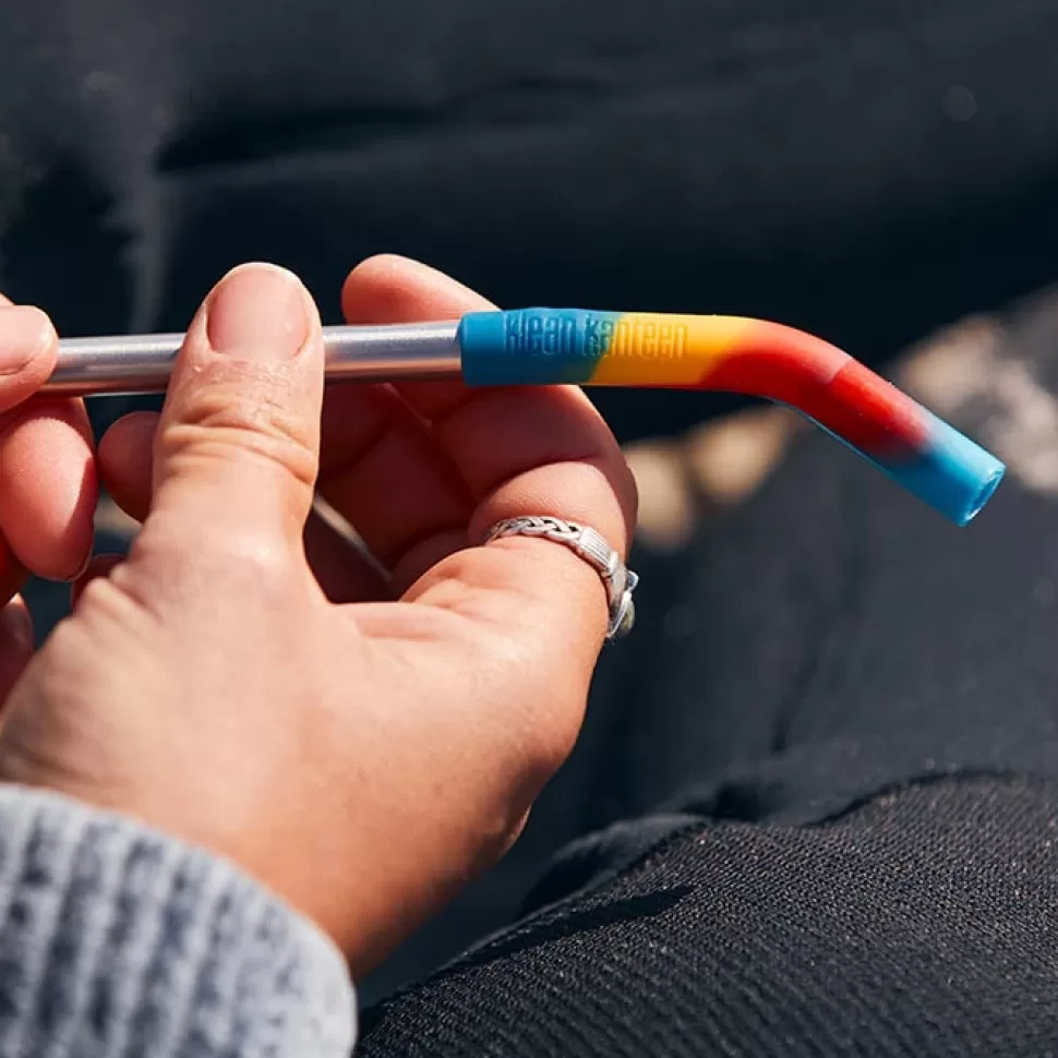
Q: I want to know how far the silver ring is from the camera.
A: 9.9 inches
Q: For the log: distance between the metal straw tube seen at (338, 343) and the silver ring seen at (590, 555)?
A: 1.8 inches
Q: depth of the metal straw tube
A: 10.1 inches
